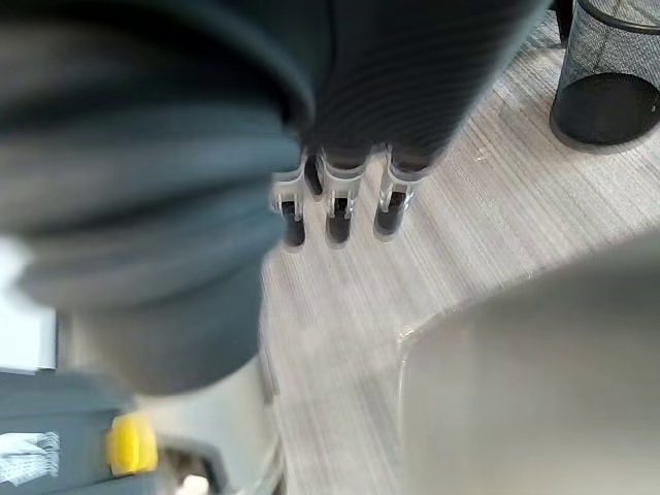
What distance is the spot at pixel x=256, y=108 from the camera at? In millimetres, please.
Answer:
roughly 51 mm
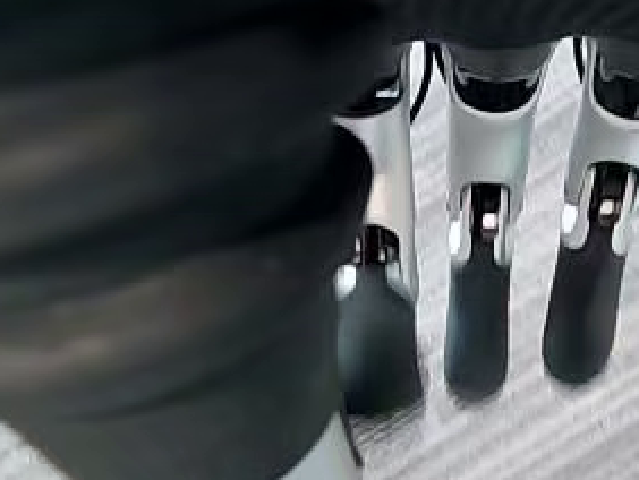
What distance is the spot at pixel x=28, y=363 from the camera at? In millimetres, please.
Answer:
roughly 56 mm
